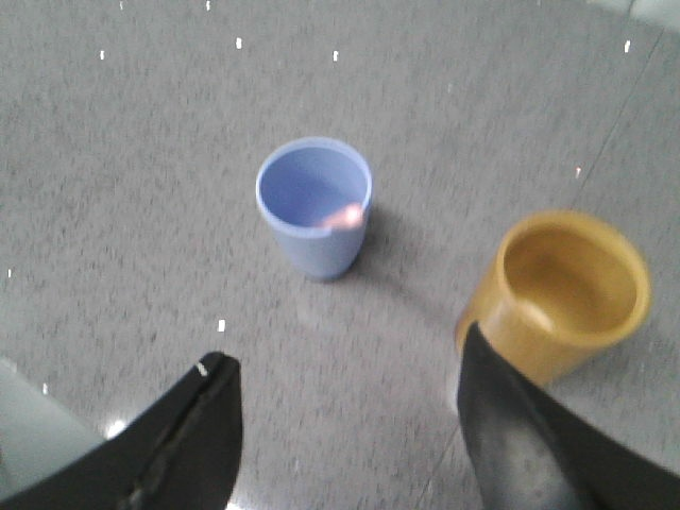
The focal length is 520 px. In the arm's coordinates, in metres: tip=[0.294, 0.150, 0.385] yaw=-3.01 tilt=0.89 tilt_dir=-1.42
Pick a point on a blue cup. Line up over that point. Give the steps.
Blue cup: pixel (312, 175)
Where the gripper would land: (364, 497)
Error right in the picture ≈ -0.029 m
Error up in the picture ≈ 0.210 m
Picture right, in the arm's axes = (cos(yaw), sin(yaw)) = (cos(-3.01), sin(-3.01)) = (-0.991, -0.131)
Picture up, in the arm's axes = (-sin(yaw), cos(yaw)) = (0.131, -0.991)
Move = error right * picture right + error up * picture up = -0.029 * (-0.991, -0.131) + 0.210 * (0.131, -0.991) = (0.056, -0.204) m
New position = tip + move = (0.294, 0.150) + (0.056, -0.204) = (0.350, -0.054) m
Distance to move = sqrt(0.056^2 + (-0.204)^2) = 0.212 m
Lined up to begin with (within 0.02 m)? 0.212 >= 0.02, so no
